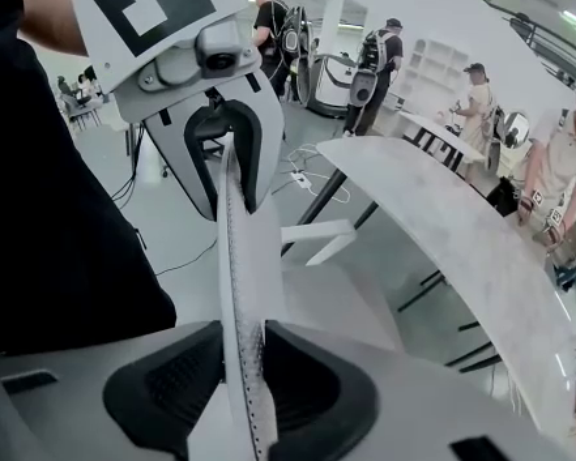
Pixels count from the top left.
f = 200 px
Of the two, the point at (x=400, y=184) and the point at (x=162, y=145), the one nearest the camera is the point at (x=162, y=145).
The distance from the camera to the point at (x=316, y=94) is 318.6 centimeters.
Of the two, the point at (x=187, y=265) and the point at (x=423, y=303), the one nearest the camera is the point at (x=187, y=265).
